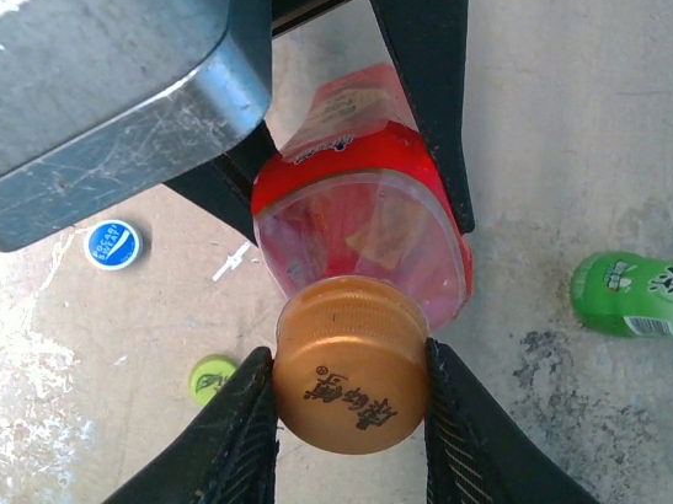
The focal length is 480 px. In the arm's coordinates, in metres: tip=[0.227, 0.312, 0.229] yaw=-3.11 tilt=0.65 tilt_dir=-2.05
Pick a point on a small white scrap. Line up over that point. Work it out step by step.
Small white scrap: at (234, 261)
Going straight down, the gripper lands at: (352, 370)
Offset right in the picture ≈ 0.001 m
Offset up in the picture ≈ 0.014 m
Picture right, in the arm's axes = (cos(yaw), sin(yaw)) = (cos(-3.11), sin(-3.11)) = (-1.000, -0.032)
Picture up, in the arm's axes = (-sin(yaw), cos(yaw)) = (0.032, -1.000)
Move = offset right × picture right + offset up × picture up = 0.001 × (-1.000, -0.032) + 0.014 × (0.032, -1.000) = (-0.001, -0.014) m
New position = tip + move = (0.227, 0.312) + (-0.001, -0.014) = (0.226, 0.298) m
Length of the move = √((-0.001)² + (-0.014)²) = 0.014 m
Already lined up (within 0.02 m)? 0.014 < 0.02, so yes
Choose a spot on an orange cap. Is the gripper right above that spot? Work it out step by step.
Orange cap: at (351, 381)
Going straight down, the gripper lands at: (352, 370)
Offset right in the picture ≈ -0.005 m
Offset up in the picture ≈ 0.002 m
Picture right, in the arm's axes = (cos(yaw), sin(yaw)) = (cos(-3.11), sin(-3.11)) = (-1.000, -0.032)
Picture up, in the arm's axes = (-sin(yaw), cos(yaw)) = (0.032, -1.000)
Move = offset right × picture right + offset up × picture up = -0.005 × (-1.000, -0.032) + 0.002 × (0.032, -1.000) = (0.005, -0.002) m
New position = tip + move = (0.227, 0.312) + (0.005, -0.002) = (0.232, 0.310) m
Length of the move = √(0.005² + (-0.002)²) = 0.005 m
Lined up (within 0.02 m)? 0.005 < 0.02, so yes
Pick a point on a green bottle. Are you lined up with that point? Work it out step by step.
Green bottle: at (628, 294)
Going straight down, the gripper lands at: (352, 370)
Offset right in the picture ≈ 0.265 m
Offset up in the picture ≈ -0.012 m, ignoring height (the point only appears above the landing spot because of the viewpoint)
Picture right, in the arm's axes = (cos(yaw), sin(yaw)) = (cos(-3.11), sin(-3.11)) = (-1.000, -0.032)
Picture up, in the arm's axes = (-sin(yaw), cos(yaw)) = (0.032, -1.000)
Move = offset right × picture right + offset up × picture up = 0.265 × (-1.000, -0.032) + (-0.012) × (0.032, -1.000) = (-0.265, 0.004) m
New position = tip + move = (0.227, 0.312) + (-0.265, 0.004) = (-0.038, 0.316) m
Length of the move = √((-0.265)² + 0.004²) = 0.265 m
Lined up (within 0.02 m)? 0.265 ≥ 0.02, so no
